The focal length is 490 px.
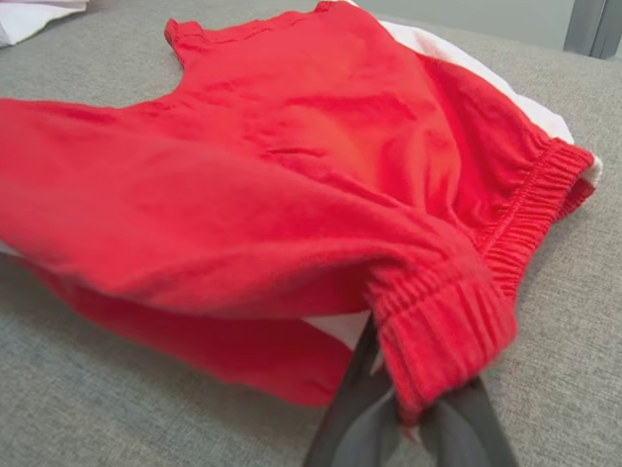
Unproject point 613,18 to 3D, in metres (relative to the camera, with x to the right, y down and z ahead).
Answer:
(0.379, -0.273, 0.577)

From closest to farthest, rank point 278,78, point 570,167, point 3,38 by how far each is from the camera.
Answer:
point 570,167 → point 278,78 → point 3,38

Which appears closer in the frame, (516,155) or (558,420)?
(558,420)

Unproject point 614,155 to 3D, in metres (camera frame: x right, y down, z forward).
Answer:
(0.157, -0.041, 0.235)

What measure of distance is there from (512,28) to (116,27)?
0.497m

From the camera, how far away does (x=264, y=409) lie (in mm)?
167

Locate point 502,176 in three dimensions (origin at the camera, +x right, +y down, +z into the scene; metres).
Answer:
(0.079, -0.024, 0.194)

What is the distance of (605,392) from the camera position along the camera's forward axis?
0.148 metres

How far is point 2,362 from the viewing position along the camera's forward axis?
0.199m

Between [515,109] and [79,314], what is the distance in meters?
0.195

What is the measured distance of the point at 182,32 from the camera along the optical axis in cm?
36.9

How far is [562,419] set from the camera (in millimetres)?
145

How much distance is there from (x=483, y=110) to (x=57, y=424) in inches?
8.07

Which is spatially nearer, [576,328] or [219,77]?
[576,328]

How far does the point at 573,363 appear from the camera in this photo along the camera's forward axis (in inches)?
6.19

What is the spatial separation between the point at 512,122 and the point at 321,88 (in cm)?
10.3

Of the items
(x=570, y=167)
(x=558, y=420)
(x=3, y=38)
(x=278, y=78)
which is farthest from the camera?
(x=3, y=38)

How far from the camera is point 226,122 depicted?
26.2 centimetres

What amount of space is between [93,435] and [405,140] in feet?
0.541

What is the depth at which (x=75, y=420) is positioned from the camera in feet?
0.583

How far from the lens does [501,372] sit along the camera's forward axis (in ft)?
0.524
